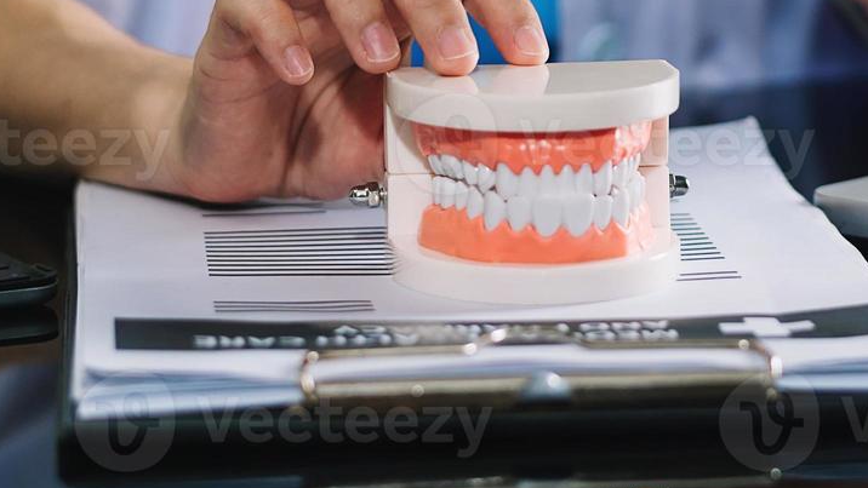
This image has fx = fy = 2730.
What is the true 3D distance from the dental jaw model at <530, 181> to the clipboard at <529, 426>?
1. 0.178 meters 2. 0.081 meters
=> 2
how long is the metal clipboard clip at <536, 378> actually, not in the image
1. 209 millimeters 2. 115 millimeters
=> 2
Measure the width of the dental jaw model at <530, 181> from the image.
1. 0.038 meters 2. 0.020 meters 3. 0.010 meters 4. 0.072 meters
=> 4
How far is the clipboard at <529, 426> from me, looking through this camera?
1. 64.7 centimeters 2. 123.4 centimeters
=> 1
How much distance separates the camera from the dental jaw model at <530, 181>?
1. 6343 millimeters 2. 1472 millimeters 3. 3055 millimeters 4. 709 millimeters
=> 4
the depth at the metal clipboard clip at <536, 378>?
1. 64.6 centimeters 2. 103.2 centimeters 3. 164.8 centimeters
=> 1
